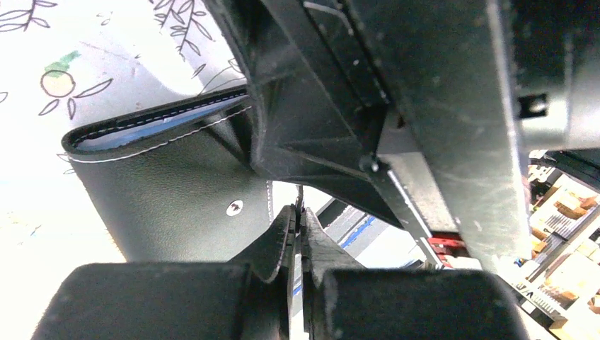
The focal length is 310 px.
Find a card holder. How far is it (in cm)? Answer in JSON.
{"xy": [159, 159], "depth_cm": 10.7}
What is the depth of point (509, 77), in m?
0.028
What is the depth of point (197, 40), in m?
0.106
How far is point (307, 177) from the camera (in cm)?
12.2
